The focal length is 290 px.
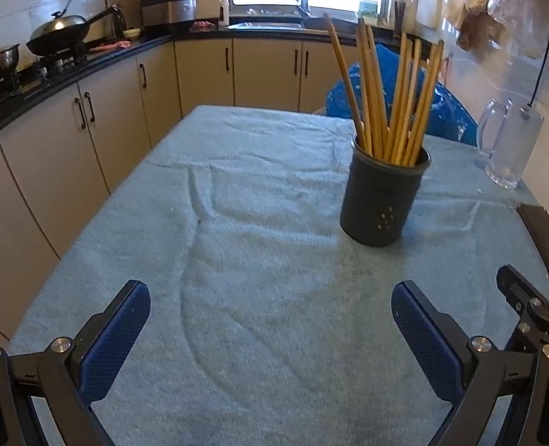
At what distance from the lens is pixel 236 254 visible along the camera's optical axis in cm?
28.2

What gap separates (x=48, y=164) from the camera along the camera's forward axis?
73.0cm

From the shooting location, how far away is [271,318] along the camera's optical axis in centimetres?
23.4

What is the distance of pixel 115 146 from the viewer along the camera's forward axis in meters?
1.084

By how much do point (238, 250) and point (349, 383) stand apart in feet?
0.542

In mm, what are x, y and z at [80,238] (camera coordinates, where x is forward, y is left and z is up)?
(277, 225, -23)

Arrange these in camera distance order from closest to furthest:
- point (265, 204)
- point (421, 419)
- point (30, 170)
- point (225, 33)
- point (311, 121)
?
point (421, 419), point (265, 204), point (311, 121), point (30, 170), point (225, 33)

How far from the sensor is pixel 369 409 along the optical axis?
0.576ft

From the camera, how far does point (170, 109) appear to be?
1.470 metres

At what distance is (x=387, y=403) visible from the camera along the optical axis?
0.177m

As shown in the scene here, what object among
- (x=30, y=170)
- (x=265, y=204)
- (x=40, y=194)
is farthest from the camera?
(x=40, y=194)

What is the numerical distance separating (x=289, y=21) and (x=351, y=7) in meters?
0.453

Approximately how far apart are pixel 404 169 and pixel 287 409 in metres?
0.216

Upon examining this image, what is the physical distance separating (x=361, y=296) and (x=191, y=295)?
6.10 inches

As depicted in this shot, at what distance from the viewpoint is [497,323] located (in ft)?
0.718

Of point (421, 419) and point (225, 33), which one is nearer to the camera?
point (421, 419)

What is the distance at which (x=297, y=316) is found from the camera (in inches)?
9.31

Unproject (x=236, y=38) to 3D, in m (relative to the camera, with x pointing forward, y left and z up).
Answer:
(1.240, 0.195, 0.941)

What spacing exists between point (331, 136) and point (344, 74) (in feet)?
0.732

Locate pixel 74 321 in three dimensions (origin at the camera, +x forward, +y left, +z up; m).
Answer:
(0.206, 0.184, -0.096)

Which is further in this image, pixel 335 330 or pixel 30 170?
pixel 30 170

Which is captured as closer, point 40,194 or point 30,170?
point 30,170

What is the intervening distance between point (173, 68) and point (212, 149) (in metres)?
1.296
